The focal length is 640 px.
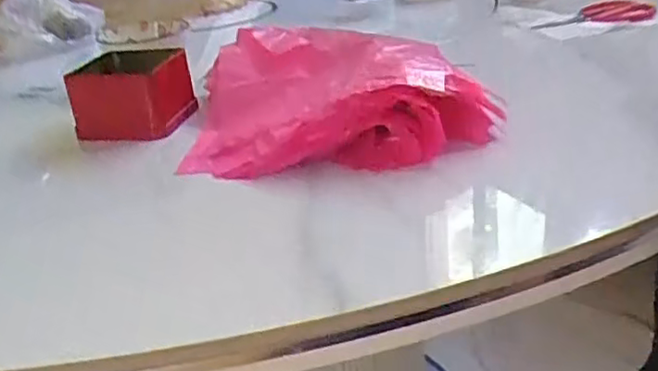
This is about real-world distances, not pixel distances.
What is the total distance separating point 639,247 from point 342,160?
8.67 inches

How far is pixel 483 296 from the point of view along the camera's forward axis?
371 millimetres

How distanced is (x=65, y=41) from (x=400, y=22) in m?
0.523

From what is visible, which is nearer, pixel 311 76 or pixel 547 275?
pixel 547 275

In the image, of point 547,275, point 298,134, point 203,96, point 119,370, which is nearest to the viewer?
point 119,370

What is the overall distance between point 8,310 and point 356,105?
40.1 cm

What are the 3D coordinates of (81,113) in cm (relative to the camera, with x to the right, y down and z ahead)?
(-23.5, -6.8, 61.0)

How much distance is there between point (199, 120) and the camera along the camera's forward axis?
646 mm

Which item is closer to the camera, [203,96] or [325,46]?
[325,46]

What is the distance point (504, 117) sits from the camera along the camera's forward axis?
549 mm

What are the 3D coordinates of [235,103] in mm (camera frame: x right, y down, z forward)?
(-87, -77, 603)

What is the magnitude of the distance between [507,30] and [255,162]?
539 millimetres

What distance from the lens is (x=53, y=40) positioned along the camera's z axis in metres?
0.973

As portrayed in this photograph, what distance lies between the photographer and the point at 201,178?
0.527 m

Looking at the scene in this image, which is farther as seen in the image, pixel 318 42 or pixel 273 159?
pixel 318 42

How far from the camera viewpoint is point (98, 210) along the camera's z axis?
57.5cm

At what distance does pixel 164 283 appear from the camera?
617 millimetres

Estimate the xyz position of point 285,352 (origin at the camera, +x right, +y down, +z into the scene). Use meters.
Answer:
(-0.023, 0.090, 0.348)

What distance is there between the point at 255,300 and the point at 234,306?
0.075ft

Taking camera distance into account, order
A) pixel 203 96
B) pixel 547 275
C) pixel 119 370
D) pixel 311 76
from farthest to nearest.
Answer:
1. pixel 203 96
2. pixel 311 76
3. pixel 547 275
4. pixel 119 370

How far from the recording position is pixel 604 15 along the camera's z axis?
2.728 feet

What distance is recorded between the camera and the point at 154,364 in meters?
0.338

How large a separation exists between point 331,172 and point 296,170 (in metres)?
0.028
